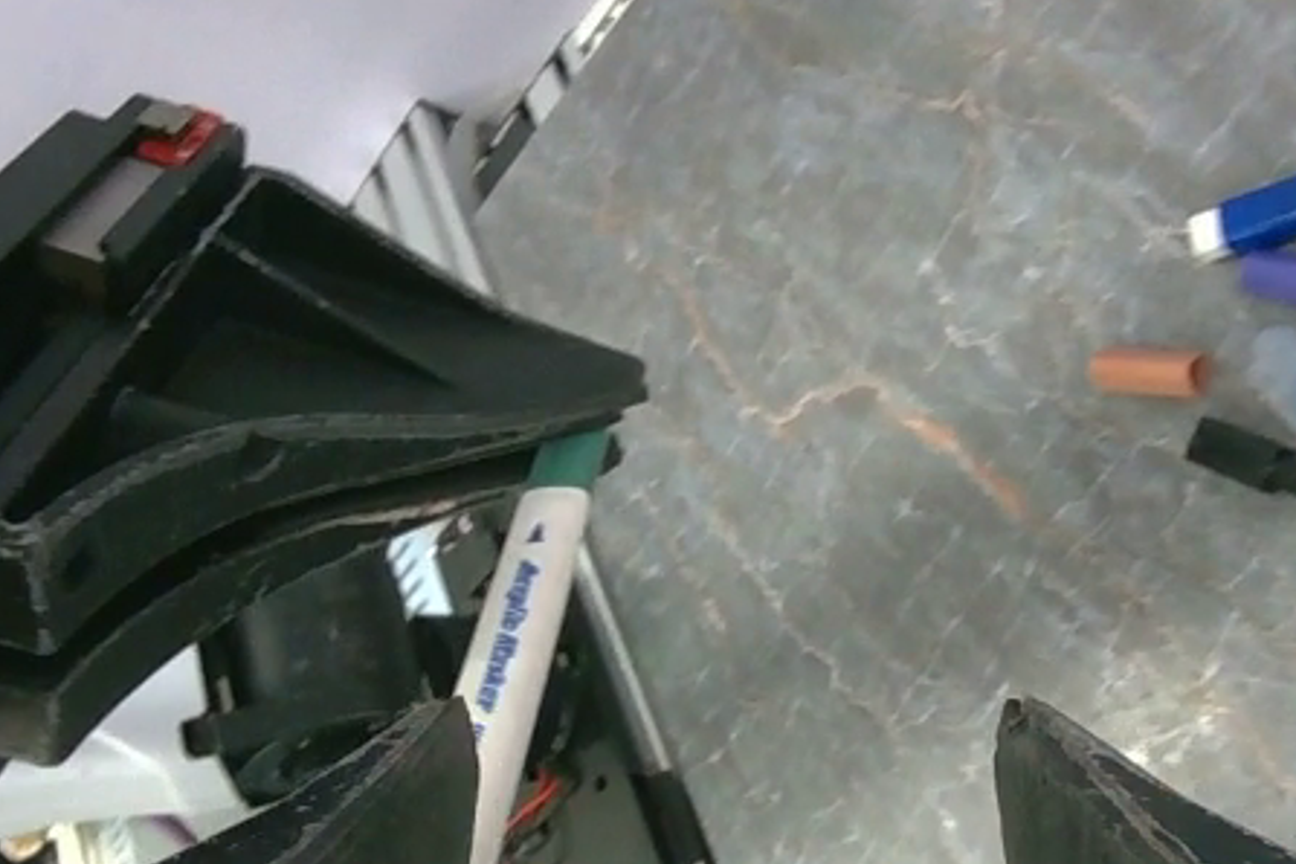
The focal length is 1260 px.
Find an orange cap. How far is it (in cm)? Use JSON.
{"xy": [1158, 372], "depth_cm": 33.7}
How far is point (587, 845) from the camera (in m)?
0.484
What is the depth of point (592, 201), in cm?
52.4
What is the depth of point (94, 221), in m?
0.189
